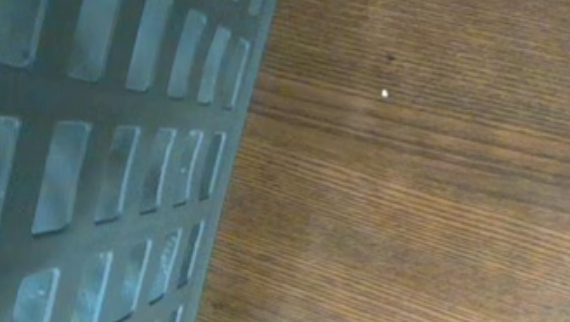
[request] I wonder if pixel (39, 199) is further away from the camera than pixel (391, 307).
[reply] no
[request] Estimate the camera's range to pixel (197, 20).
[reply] Along the camera's viewing axis, pixel (197, 20) is 0.187 metres out.
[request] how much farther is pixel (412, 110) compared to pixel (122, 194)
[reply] The extra depth of pixel (412, 110) over pixel (122, 194) is 0.083 metres.
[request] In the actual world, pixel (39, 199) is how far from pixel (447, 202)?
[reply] In the real scene, pixel (39, 199) and pixel (447, 202) are separated by 0.169 metres, point to point.
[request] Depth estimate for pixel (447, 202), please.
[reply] The distance between the camera and pixel (447, 202) comes out to 0.246 metres.
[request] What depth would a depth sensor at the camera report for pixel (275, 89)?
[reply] Pixel (275, 89) appears at a camera distance of 0.277 metres.
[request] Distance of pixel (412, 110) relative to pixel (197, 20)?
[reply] Pixel (197, 20) and pixel (412, 110) sit about 0.110 metres from each other.
